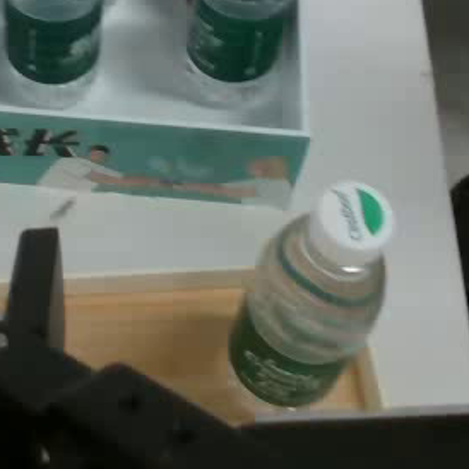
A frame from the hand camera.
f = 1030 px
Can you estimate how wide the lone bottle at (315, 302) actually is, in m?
0.057

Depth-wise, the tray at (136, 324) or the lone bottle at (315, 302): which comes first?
lone bottle

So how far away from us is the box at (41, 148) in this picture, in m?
0.599

